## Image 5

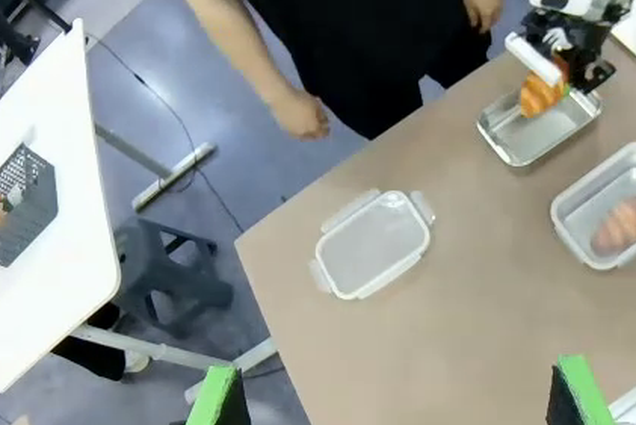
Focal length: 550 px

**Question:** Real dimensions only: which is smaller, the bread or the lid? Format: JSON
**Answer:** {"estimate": "bread"}

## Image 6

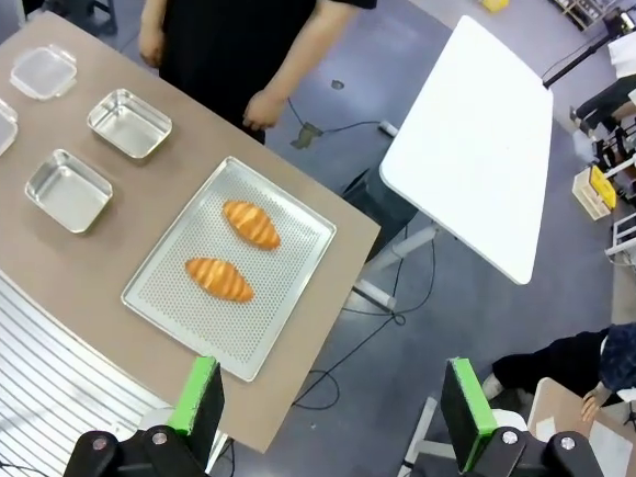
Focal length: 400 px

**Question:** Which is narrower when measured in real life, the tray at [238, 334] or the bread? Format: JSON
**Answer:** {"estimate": "bread"}

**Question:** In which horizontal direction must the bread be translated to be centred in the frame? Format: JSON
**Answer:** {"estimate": "right"}

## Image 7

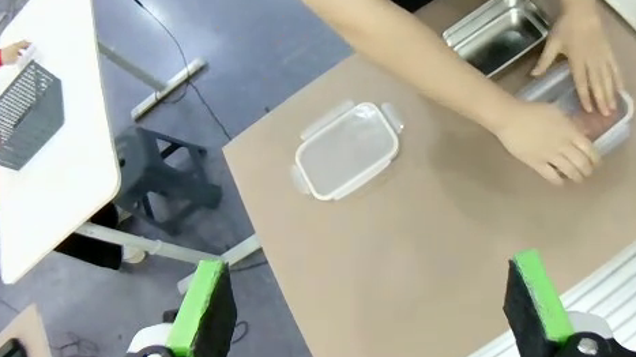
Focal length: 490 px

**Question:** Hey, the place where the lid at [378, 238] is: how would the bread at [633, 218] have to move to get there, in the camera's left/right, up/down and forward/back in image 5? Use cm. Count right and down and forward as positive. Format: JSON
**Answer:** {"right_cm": -37.0, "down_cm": 3.2, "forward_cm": 17.3}

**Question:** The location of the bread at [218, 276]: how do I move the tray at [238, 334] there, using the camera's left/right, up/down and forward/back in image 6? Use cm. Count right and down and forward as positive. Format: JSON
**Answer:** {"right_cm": -3.1, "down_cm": -11.6, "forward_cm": -2.5}

